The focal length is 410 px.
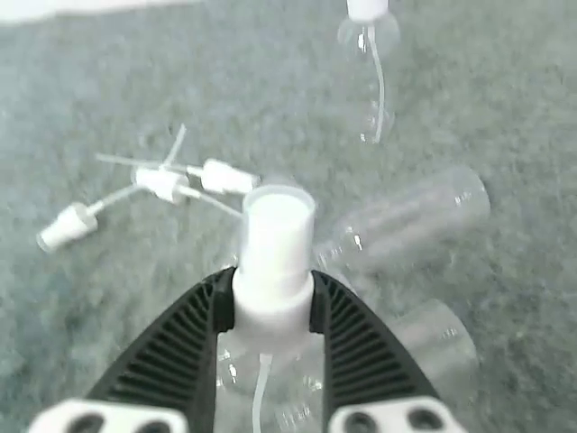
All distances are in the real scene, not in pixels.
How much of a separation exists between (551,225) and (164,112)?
0.308 metres

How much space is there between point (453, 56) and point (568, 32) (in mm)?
80

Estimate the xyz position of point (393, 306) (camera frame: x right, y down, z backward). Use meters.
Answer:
(0.064, 0.055, -0.243)

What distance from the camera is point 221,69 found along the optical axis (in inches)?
14.93

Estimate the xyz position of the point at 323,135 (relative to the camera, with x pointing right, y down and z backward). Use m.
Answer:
(0.030, -0.061, -0.319)

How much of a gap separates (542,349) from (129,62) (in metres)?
0.412

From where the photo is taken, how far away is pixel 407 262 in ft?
0.837

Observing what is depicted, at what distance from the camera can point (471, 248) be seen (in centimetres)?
25.2

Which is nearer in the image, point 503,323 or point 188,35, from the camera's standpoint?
point 503,323

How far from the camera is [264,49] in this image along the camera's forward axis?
38.1 centimetres

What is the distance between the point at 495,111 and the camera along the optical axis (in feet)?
0.946

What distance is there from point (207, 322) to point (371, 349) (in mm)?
42

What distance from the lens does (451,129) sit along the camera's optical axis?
0.958ft

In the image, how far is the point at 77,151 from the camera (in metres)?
0.356

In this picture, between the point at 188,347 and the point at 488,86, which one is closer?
the point at 188,347

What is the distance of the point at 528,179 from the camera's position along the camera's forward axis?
0.262 m

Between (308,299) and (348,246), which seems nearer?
(308,299)
